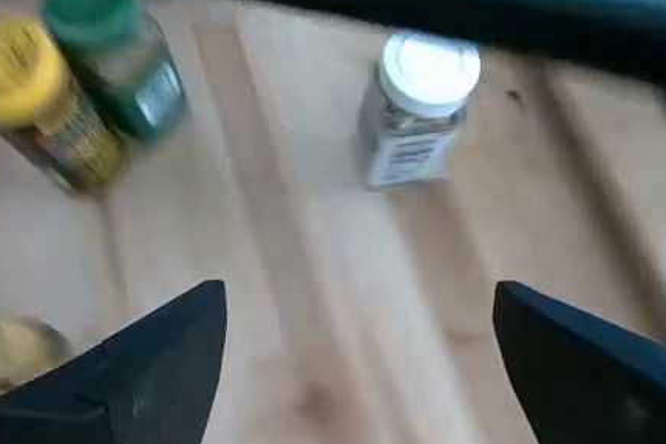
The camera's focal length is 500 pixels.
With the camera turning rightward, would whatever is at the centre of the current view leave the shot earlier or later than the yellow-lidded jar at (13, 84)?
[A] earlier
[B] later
B
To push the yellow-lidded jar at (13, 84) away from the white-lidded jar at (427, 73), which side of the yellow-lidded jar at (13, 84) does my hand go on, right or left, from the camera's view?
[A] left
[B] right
B
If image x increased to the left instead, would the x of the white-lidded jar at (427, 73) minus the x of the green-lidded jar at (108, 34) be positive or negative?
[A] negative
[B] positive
A
